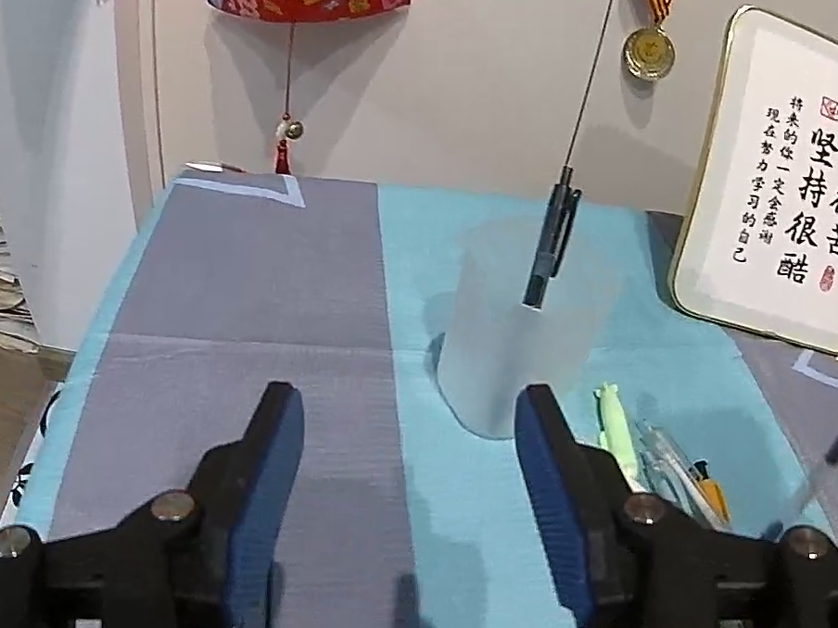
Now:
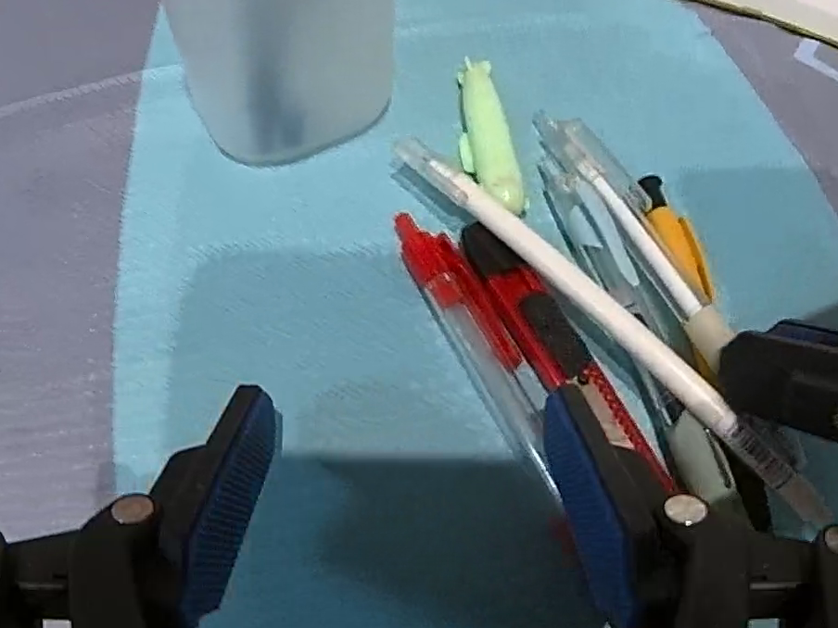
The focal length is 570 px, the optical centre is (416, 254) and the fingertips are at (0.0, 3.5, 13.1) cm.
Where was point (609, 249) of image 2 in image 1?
[680, 504]
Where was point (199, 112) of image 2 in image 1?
[444, 395]
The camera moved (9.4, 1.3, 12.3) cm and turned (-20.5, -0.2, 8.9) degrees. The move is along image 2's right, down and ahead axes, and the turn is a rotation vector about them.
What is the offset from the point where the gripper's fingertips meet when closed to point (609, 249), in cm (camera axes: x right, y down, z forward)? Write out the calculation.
Match in image 1: (680, 504)
Lens distortion: too large to triangulate
Depth by eye ~ 15.3 cm
Right of the camera ~ 5.4 cm
Down from the camera ~ -0.1 cm
From the fingertips = (right, down, depth) - fingertips = (5.4, -0.1, 15.3) - (0.0, 3.5, 13.1) = (5.4, -3.6, 2.2) cm
Between the fingers? no
